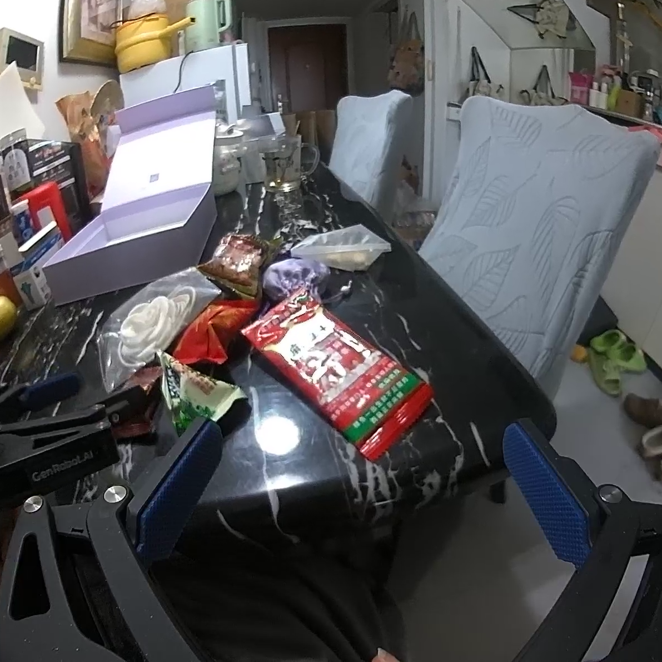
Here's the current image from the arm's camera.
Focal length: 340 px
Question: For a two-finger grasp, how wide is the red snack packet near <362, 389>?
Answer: Around 5 cm.

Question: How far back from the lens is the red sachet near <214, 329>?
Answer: Around 23 cm.

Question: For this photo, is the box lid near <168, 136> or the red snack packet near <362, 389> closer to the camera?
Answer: The red snack packet.

